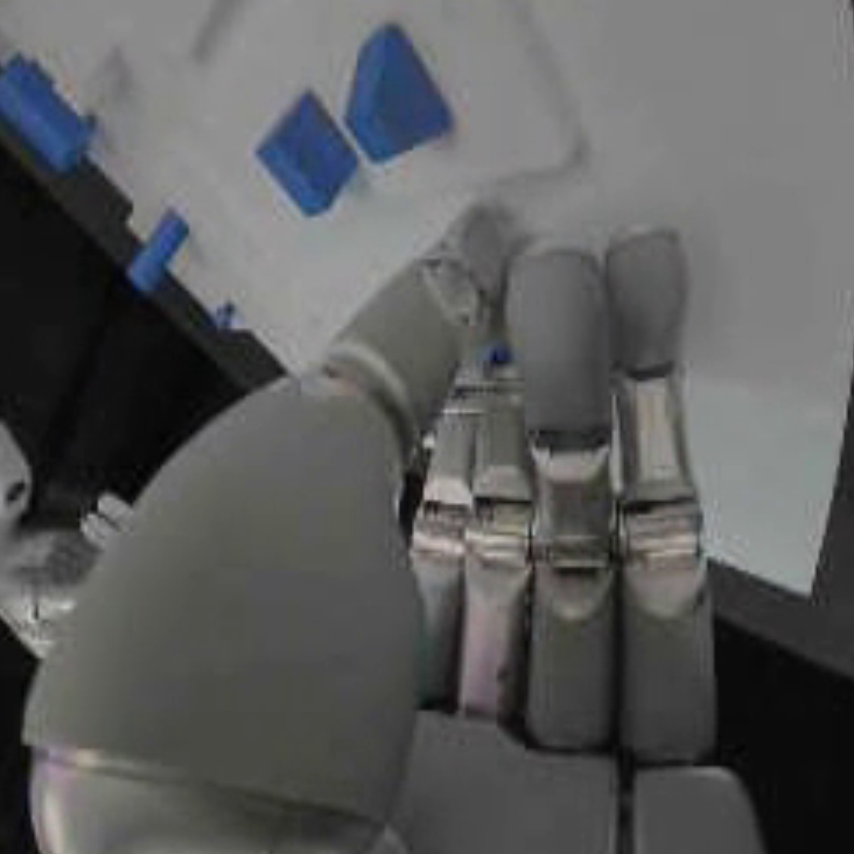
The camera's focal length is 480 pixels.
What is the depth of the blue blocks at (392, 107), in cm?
8.3
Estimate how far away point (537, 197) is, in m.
0.10
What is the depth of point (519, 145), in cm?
8.7
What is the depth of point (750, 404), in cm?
10.3
